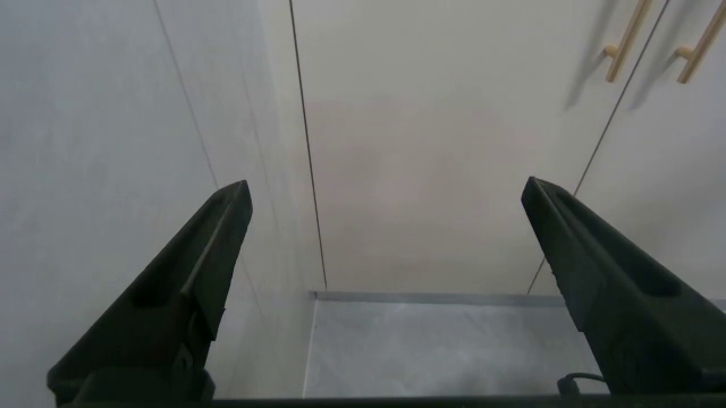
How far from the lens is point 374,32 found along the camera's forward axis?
1.321 feet

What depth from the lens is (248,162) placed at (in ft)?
1.228

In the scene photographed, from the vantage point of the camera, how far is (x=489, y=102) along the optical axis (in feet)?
1.480

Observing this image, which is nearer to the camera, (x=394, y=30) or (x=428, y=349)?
(x=394, y=30)

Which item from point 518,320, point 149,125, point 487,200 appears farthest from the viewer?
point 518,320

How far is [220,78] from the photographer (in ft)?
0.983

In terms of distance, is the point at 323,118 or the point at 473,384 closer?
the point at 323,118

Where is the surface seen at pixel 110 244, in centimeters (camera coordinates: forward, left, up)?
(18.0, 12.3, -1.7)

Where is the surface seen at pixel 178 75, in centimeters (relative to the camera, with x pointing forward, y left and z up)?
(23.4, 11.7, 8.6)

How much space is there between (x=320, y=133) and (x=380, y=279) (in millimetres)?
343

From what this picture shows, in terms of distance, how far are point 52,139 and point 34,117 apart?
0.011 meters

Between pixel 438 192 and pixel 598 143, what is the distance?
0.718ft

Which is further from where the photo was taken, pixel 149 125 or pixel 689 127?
pixel 689 127

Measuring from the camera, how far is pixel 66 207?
153 mm

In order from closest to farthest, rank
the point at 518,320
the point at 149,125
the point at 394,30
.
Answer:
the point at 149,125 → the point at 394,30 → the point at 518,320

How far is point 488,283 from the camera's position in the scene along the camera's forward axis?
0.711m

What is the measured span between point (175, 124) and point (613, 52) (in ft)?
1.424

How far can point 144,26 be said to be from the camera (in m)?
0.200

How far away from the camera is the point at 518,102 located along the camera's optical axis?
448 mm

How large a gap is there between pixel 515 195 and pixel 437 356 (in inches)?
15.41

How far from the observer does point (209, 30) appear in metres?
0.278

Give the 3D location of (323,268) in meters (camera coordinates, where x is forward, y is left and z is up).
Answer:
(0.707, 0.072, -0.112)

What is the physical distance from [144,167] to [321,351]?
643 millimetres
